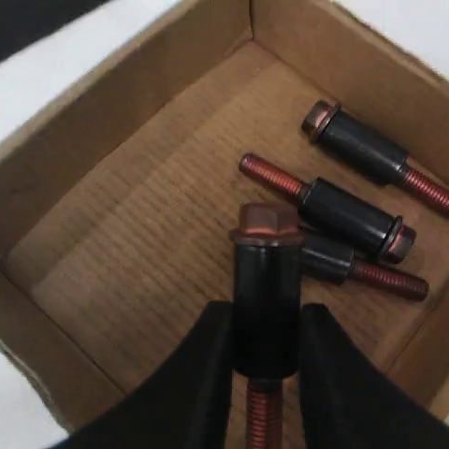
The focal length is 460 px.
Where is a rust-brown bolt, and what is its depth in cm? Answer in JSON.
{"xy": [365, 149], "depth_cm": 18.1}
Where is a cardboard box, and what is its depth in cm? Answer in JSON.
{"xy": [101, 210], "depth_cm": 18.5}
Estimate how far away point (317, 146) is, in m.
0.200
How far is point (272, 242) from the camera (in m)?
0.107
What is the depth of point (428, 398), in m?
0.136
